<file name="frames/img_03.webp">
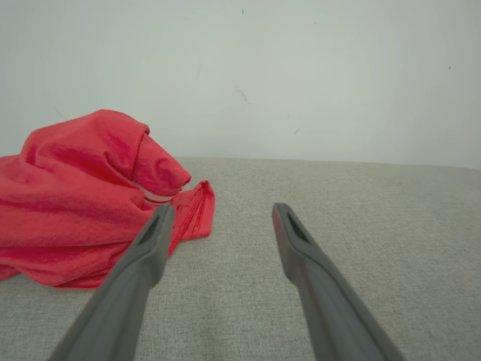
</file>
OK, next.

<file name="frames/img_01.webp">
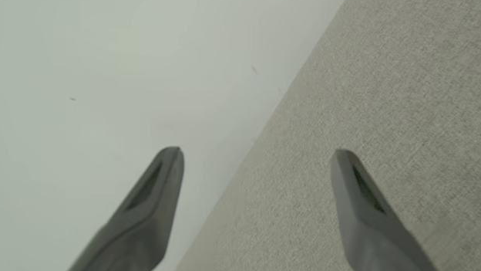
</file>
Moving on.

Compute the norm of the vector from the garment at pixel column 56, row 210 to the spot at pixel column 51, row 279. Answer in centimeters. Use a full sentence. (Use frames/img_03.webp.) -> The distance separating the garment at pixel column 56, row 210 and the spot at pixel column 51, row 279 is roughly 4.8 centimetres.
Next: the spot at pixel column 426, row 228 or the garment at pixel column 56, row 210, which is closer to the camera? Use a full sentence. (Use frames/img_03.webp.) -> Measured from the camera, the closer of the spot at pixel column 426, row 228 and the garment at pixel column 56, row 210 is the garment at pixel column 56, row 210.
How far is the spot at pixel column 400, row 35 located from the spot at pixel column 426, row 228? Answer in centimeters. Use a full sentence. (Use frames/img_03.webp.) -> The distance from the spot at pixel column 400, row 35 to the spot at pixel column 426, row 228 is 51.5 centimetres.
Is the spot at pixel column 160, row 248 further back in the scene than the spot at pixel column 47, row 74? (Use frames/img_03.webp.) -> No
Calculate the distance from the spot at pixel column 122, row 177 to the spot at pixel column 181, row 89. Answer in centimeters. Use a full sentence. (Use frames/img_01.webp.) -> The spot at pixel column 122, row 177 and the spot at pixel column 181, row 89 sit about 20.5 centimetres from each other.
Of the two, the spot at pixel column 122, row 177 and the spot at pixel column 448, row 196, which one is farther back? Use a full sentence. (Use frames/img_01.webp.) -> Ranking the spot at pixel column 122, row 177 and the spot at pixel column 448, row 196 by depth, the farther comes out as the spot at pixel column 122, row 177.
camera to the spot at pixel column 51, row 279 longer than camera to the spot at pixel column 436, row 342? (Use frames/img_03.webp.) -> No
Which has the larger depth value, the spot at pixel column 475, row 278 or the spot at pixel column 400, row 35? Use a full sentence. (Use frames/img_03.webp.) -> Comparing the spot at pixel column 400, row 35 and the spot at pixel column 475, row 278, the more distant object is the spot at pixel column 400, row 35.
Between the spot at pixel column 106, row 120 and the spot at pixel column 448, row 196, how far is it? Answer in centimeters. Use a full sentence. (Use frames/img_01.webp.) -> The 3D distance between the spot at pixel column 448, row 196 and the spot at pixel column 106, row 120 comes to 56.7 centimetres.
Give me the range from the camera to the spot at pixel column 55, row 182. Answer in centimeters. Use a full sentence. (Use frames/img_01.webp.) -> Looking through the camera, the spot at pixel column 55, row 182 is about 69.5 centimetres away.
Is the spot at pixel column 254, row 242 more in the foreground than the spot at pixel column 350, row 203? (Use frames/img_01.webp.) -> No
